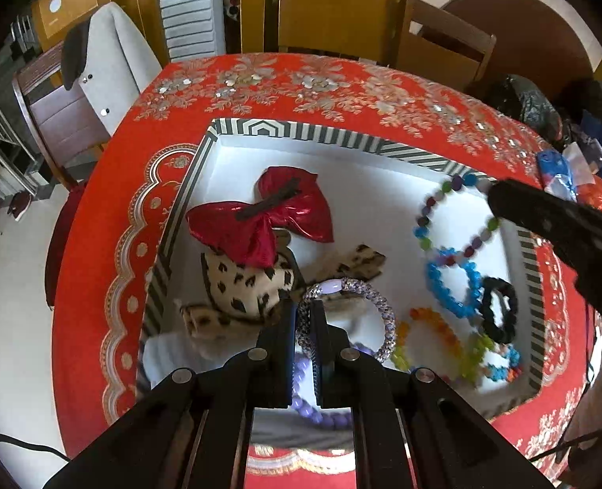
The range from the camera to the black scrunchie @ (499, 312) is 17 centimetres.
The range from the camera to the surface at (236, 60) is 29 centimetres.
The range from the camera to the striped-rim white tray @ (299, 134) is 19 centimetres.
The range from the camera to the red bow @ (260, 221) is 14 centimetres.
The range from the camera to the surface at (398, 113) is 27 centimetres.
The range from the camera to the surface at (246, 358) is 8 centimetres.
